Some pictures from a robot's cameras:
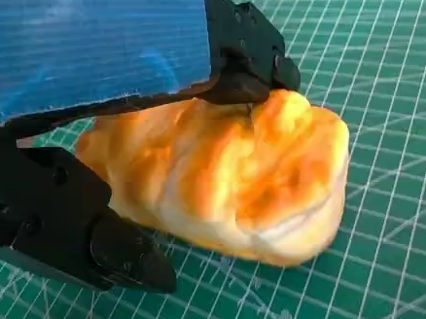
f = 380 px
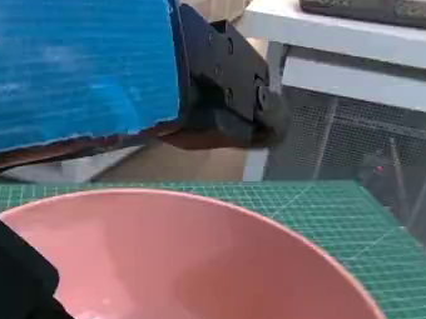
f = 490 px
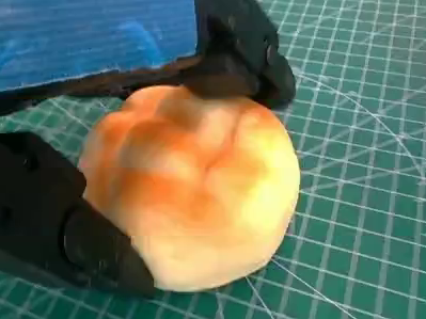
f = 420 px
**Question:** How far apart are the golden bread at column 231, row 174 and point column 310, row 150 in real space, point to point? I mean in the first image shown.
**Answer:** 1.0 inches

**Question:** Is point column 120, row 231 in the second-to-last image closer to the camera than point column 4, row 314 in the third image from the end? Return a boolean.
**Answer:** false

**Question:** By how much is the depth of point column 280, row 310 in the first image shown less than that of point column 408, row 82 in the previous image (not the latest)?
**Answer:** 32.4 inches

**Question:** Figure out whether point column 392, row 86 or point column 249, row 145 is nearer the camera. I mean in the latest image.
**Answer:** point column 249, row 145

